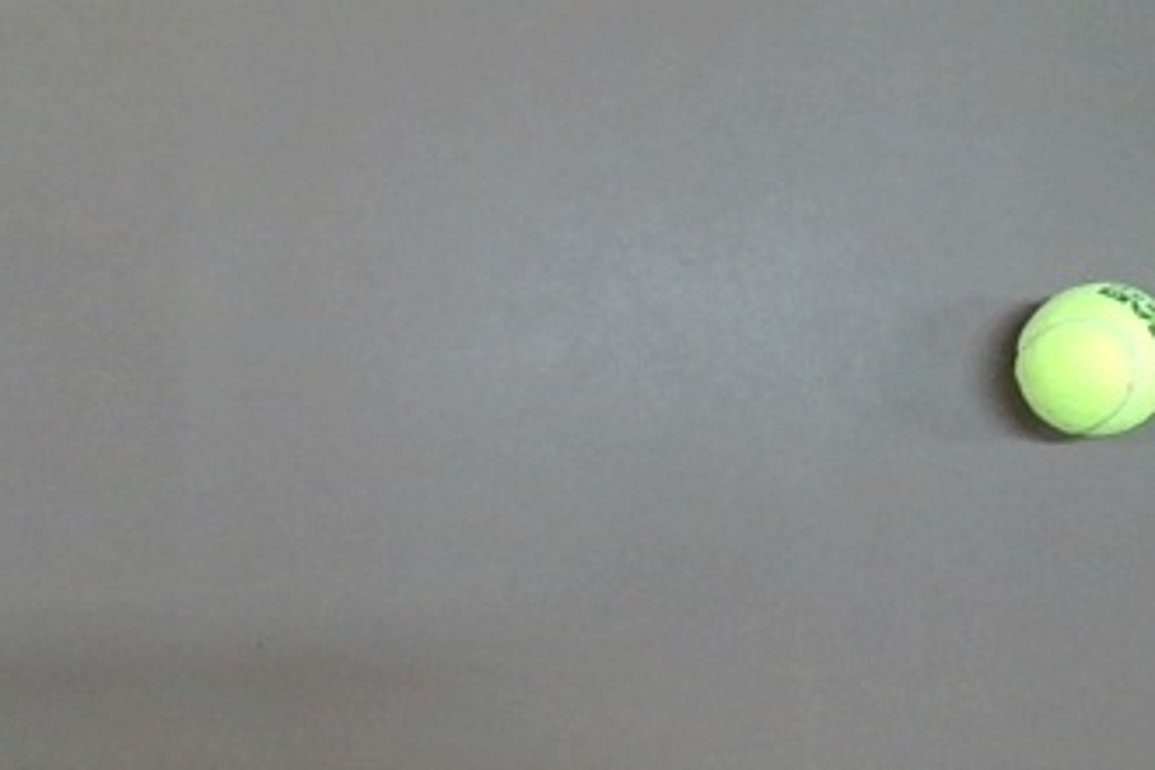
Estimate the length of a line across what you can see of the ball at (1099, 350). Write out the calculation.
Actual size ≈ 6.4 cm
Edge pixels: (1099, 285), (1099, 435)
Size in the image = 435 − 285 = 150 px
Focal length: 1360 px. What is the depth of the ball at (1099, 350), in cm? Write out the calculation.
Depth = focal length × actual size ÷ size in the image = 1360 × 6.4 ÷ 150 = 58.0 cm
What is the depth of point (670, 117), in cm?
61.9
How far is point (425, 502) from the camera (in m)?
0.638
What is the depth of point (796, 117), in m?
0.618
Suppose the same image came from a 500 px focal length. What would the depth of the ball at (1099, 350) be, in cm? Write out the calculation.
Depth = focal length × actual size ÷ size in the image = 500 × 6.4 ÷ 150 = 21.3 cm
